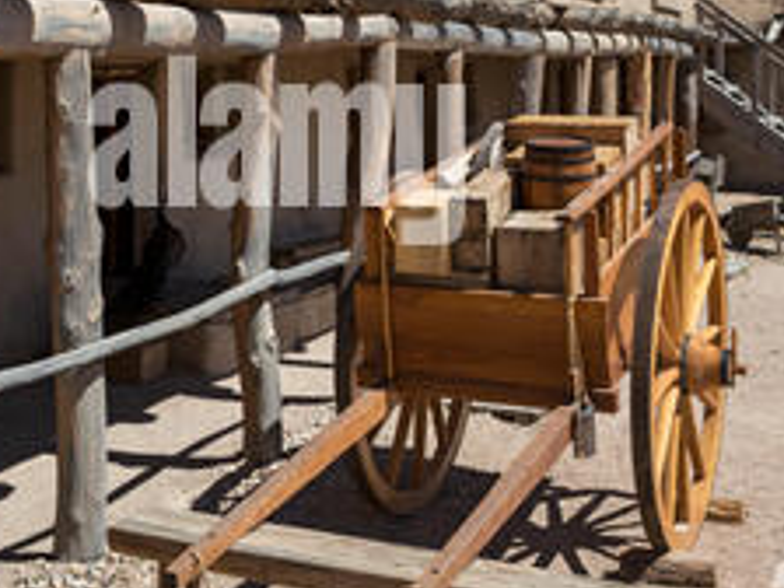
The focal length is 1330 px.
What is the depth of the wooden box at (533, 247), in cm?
516.8
